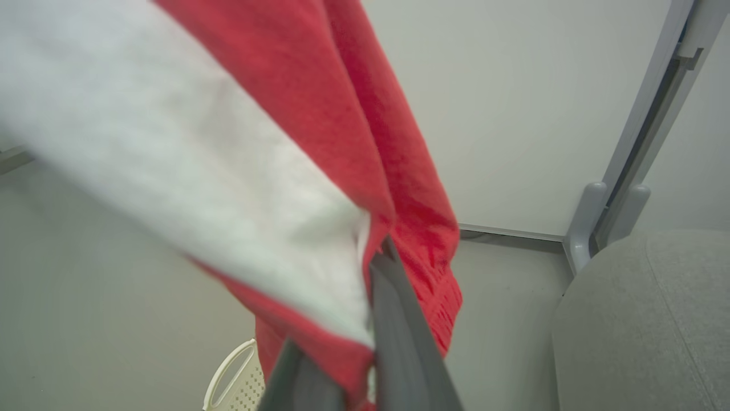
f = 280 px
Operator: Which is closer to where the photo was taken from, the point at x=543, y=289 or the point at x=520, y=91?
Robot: I'd say the point at x=520, y=91.
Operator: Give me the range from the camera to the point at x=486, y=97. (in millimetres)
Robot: Approximately 547 mm.
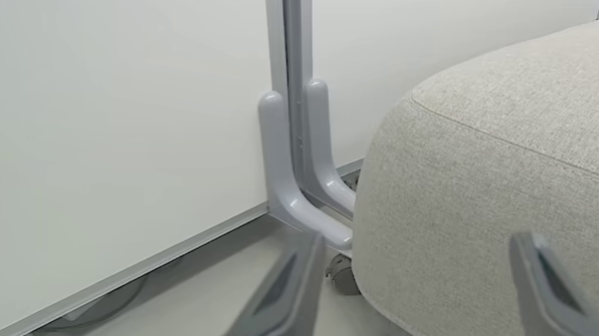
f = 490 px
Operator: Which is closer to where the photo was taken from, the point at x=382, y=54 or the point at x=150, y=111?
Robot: I'd say the point at x=150, y=111.
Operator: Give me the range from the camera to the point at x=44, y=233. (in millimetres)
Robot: Approximately 571 mm.
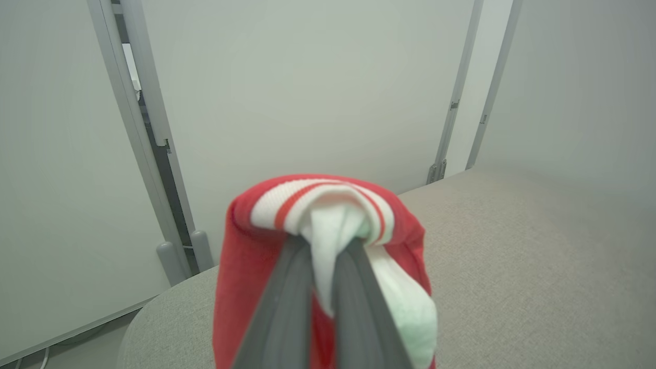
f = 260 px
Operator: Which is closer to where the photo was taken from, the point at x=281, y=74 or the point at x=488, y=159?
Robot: I'd say the point at x=281, y=74.
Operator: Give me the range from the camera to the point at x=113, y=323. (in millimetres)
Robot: Approximately 676 mm.
